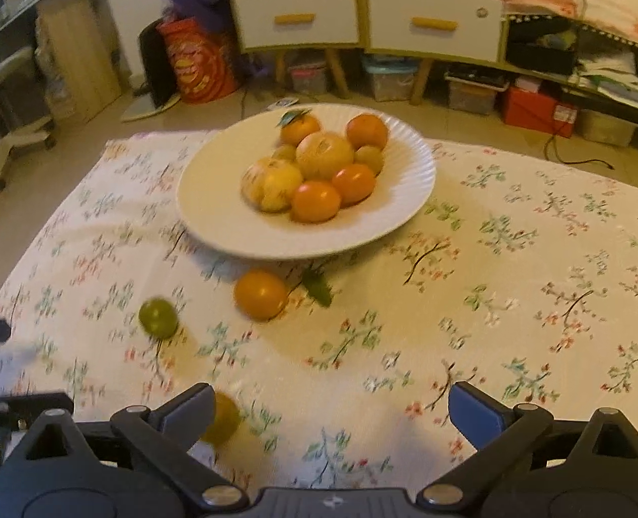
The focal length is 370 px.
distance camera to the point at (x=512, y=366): 0.201 meters
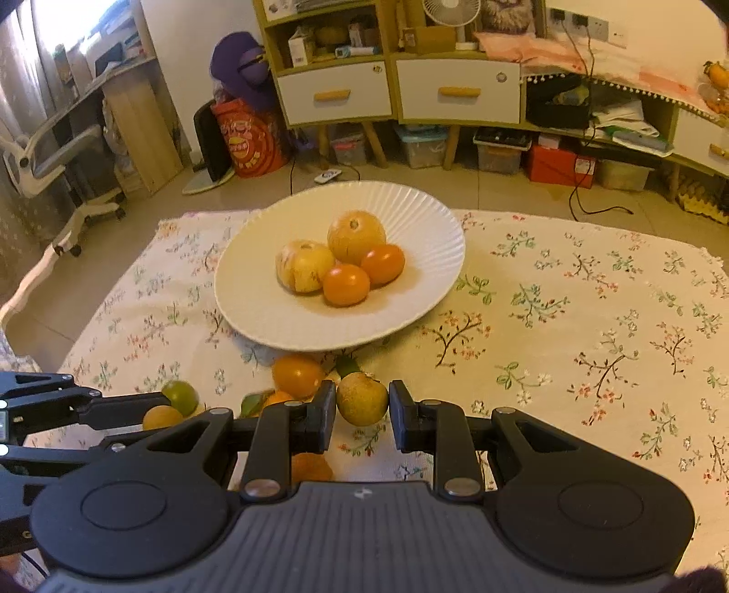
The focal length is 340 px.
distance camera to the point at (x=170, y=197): 1.362 meters
